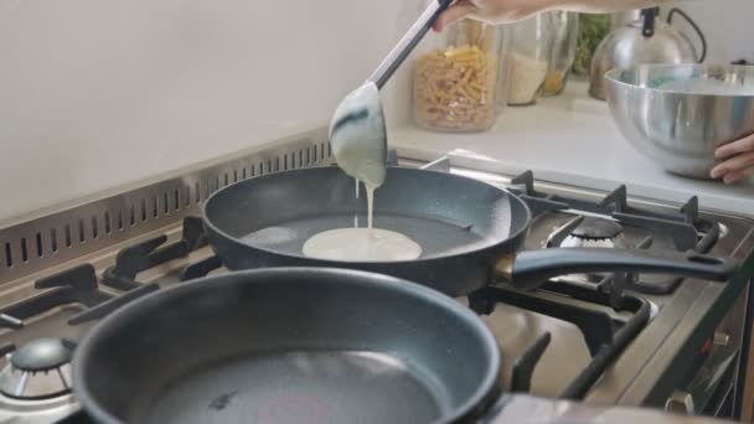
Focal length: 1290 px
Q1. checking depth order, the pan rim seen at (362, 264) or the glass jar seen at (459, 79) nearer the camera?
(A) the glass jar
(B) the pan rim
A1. B

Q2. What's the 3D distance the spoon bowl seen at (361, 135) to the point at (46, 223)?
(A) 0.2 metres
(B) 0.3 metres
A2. B

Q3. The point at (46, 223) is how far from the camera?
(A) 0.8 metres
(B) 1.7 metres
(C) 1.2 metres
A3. C

